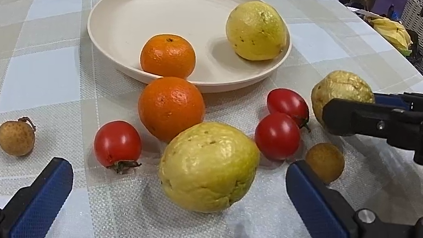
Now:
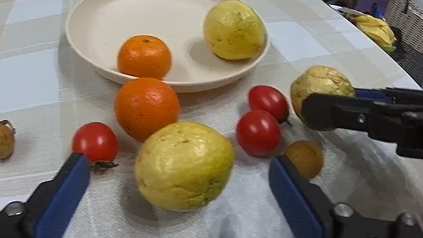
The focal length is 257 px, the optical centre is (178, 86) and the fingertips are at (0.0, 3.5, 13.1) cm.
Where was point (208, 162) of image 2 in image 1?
[235, 164]
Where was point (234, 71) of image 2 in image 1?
[257, 72]
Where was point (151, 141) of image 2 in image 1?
[177, 141]
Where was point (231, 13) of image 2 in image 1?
[255, 13]
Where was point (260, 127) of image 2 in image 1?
[280, 130]
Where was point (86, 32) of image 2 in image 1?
[107, 30]
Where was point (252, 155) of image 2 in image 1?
[271, 158]
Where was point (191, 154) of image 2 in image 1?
[218, 154]
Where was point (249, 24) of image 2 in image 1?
[272, 25]
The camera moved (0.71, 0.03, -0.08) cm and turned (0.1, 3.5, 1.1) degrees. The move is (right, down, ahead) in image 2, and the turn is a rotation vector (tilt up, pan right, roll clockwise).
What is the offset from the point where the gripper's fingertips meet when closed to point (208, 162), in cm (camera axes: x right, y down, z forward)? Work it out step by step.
Same point in image 1: (235, 164)
Lens distortion: too large to triangulate
Depth by eye ≈ 13.4 cm
Right of the camera ≈ 1.6 cm
Down from the camera ≈ 4.2 cm
From the fingertips = (right, down, depth) − fingertips = (1.6, 4.2, 13.4) − (0.0, 3.5, 13.1) = (1.6, 0.7, 0.3) cm
Is that point where the fingertips would close? yes
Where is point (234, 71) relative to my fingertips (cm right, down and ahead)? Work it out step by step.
Same point in image 1: (257, 72)
Lens distortion: small
Without the rotation = (257, 72) rotated by (-0.1, -3.5, -1.1) degrees = (240, 71)
Shift in x = 240 − 234 = 6 px, too small to triangulate
Depth by eye ≈ 25.8 cm
Right of the camera = (x − centre x) × depth / focal length = (234 − 178) × 25.8 / 257 = 5.6 cm
Down from the camera = (y − centre y) × depth / focal length = (71 − 86) × 25.8 / 257 = -1.5 cm
From the fingertips = (right, down, depth) − fingertips = (5.6, -1.5, 25.8) − (0.0, 3.5, 13.1) = (5.6, -5.0, 12.7) cm
Is that point where the fingertips would close? no
